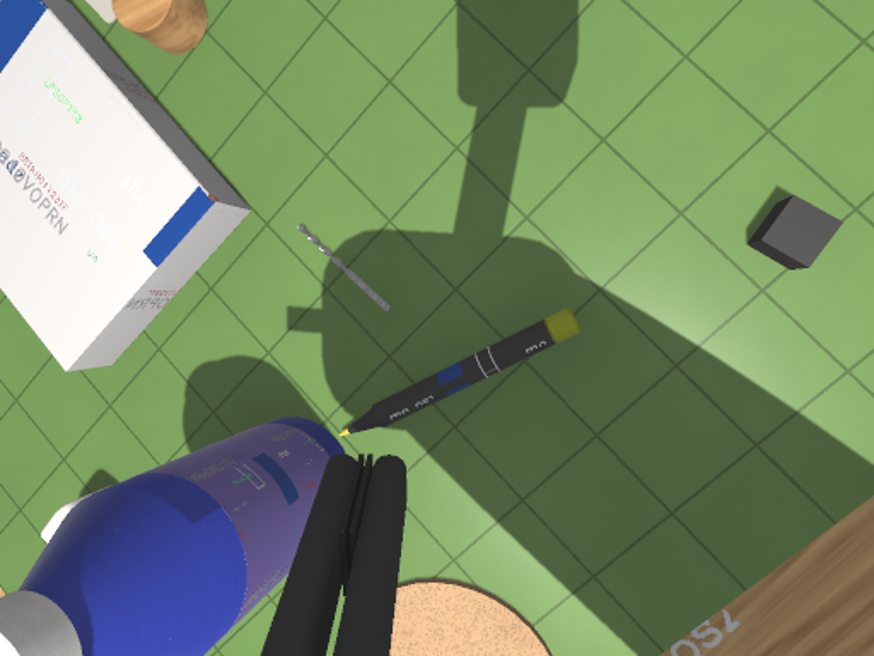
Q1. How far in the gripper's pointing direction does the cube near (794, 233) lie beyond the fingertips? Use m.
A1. 0.085 m

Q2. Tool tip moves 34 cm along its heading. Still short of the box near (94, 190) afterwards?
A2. No

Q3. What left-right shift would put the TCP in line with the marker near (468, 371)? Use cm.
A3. Right: 2.7 cm

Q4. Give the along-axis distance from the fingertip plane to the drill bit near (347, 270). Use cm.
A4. 13.1 cm

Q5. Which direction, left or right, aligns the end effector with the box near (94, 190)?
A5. Left

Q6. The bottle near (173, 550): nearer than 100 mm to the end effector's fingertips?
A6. Yes

